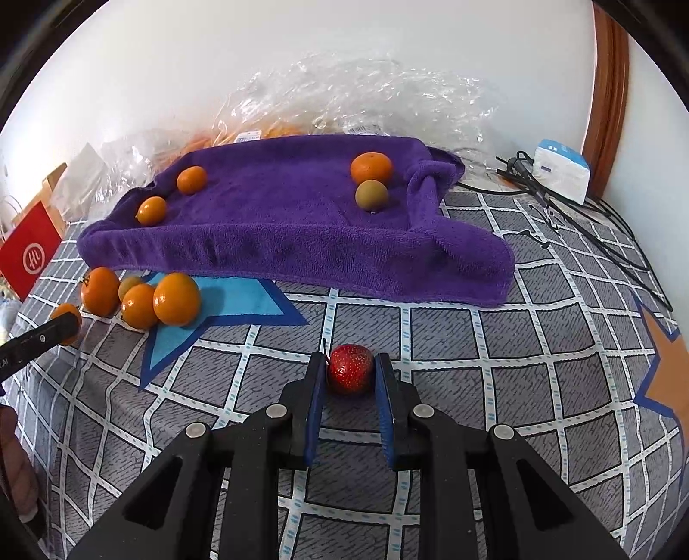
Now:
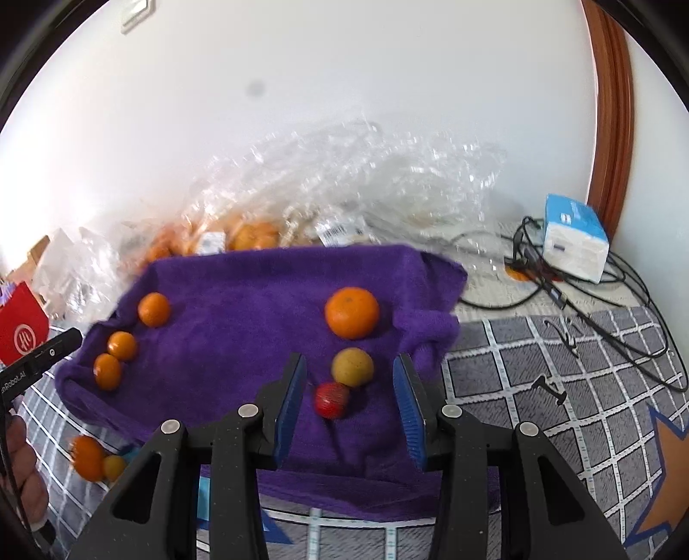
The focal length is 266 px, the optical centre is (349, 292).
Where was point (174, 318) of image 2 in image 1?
[209, 186]
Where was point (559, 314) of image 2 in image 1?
[543, 207]
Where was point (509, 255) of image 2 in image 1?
[502, 169]
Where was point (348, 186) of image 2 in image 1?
[371, 101]
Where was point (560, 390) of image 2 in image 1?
[543, 241]
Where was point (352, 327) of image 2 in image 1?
[371, 174]
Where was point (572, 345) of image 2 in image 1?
[554, 227]
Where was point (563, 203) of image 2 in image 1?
[554, 144]
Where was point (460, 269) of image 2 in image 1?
[459, 162]
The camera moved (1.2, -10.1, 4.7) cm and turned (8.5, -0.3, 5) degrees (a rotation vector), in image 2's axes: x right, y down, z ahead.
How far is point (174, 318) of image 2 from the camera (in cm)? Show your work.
Match in image 1: (209, 186)
Lens distortion: too large to triangulate
Estimated depth: about 24.2 cm
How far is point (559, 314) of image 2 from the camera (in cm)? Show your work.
Match in image 1: (543, 207)
Lens distortion: too large to triangulate
Estimated depth: about 19.6 cm
